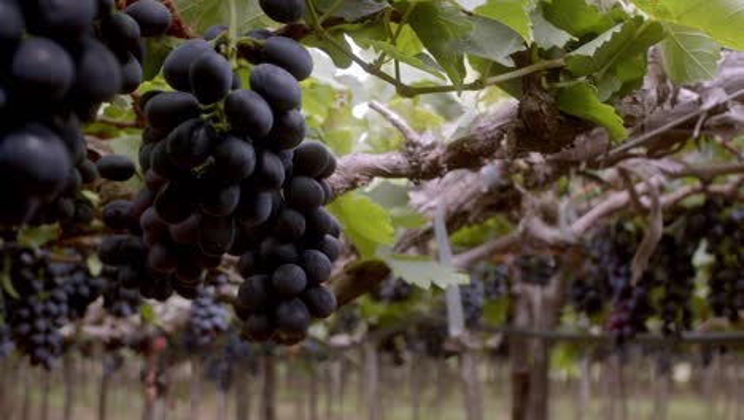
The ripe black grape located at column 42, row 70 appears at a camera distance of 42 centimetres.
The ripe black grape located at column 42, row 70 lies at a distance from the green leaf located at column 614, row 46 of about 32 centimetres.
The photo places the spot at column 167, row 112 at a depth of 52 centimetres.
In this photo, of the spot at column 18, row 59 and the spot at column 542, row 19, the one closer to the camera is the spot at column 18, row 59.
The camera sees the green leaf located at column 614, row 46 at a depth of 65 centimetres.
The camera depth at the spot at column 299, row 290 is 61 centimetres.
